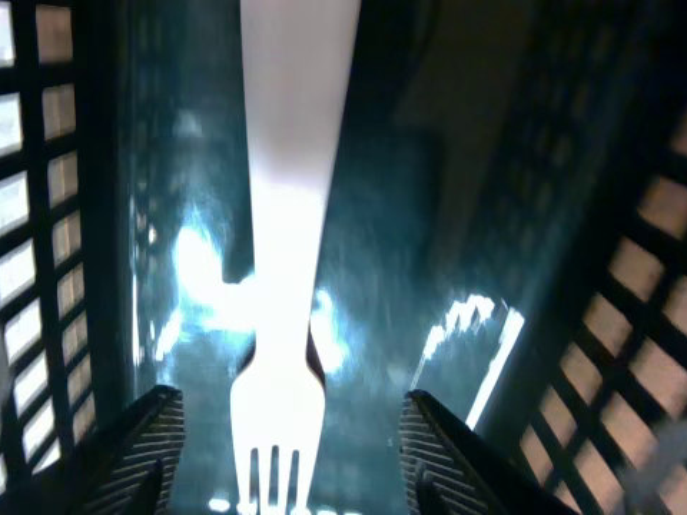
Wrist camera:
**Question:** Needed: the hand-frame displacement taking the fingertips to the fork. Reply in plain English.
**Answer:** From the current fingertip position, the fork is reached by moving 0.2 centimeters right, 7.3 centimeters up and 1.6 centimeters forward.

